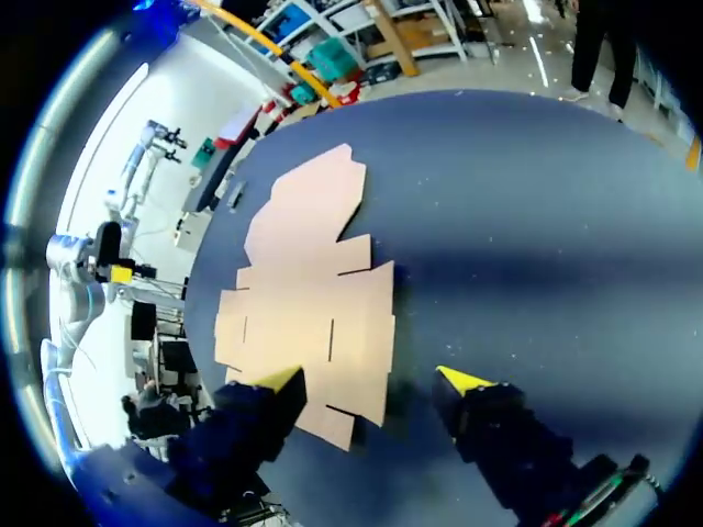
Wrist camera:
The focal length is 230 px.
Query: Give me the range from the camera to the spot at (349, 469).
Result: 18.3cm.
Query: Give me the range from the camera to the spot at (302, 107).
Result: 238.9cm.
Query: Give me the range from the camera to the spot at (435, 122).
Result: 24.4cm.
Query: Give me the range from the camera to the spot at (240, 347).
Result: 33.5cm.
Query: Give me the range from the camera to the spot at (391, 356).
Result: 19.7cm.
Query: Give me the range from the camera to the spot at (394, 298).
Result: 21.2cm.
